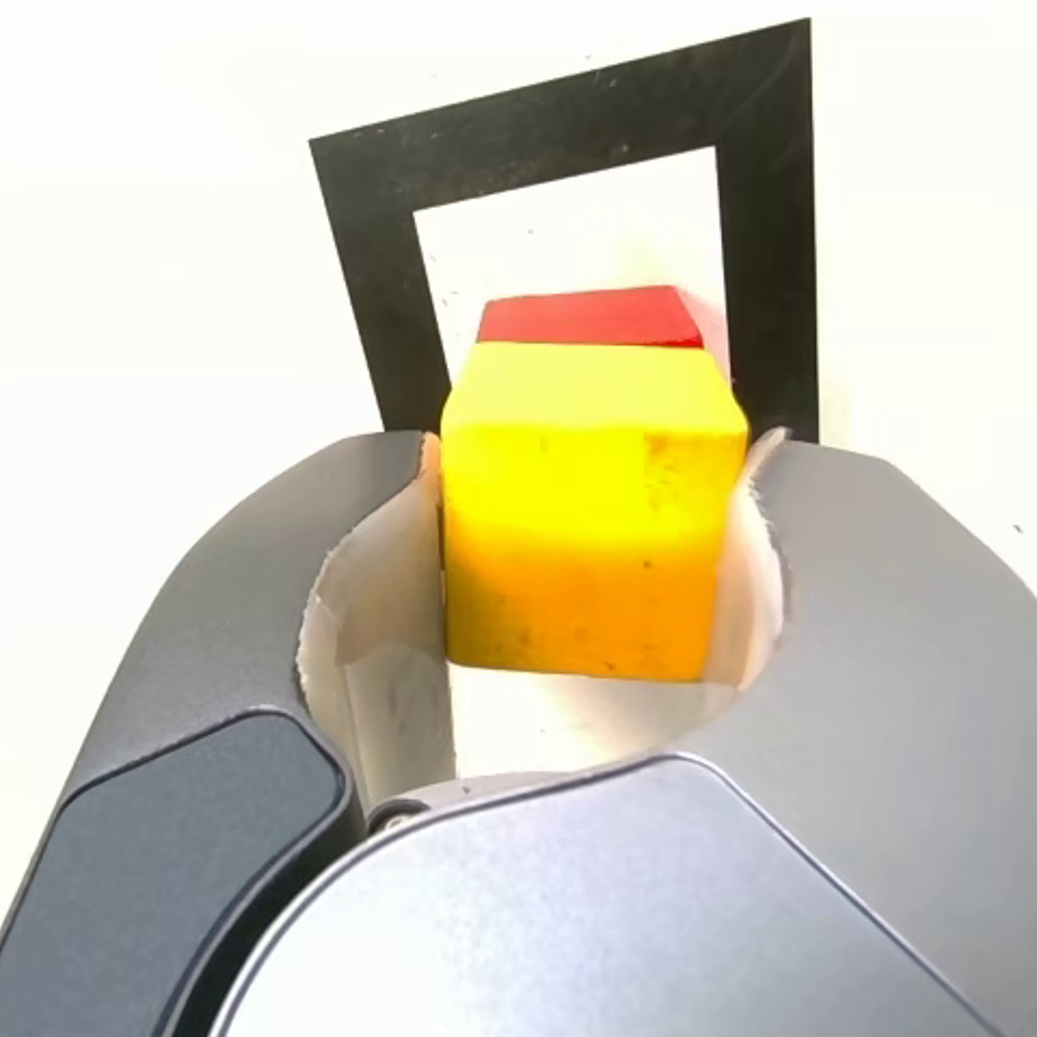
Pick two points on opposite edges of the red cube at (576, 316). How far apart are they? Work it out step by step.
Physical size ~ 4.1 cm
Opposite edges: (482, 316), (692, 316)
Apparent size = 692 - 482 = 210 px
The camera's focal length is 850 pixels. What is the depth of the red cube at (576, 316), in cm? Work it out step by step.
Distance from the camera = focal length * physical size / apparent size = 850 * 4.1 / 210 = 16.6 cm
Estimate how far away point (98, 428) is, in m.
0.210
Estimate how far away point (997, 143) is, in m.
0.157
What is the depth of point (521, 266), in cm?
17.9
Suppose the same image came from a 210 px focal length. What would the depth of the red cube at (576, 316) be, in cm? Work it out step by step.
Distance from the camera = focal length * physical size / apparent size = 210 * 4.1 / 210 = 4.1 cm
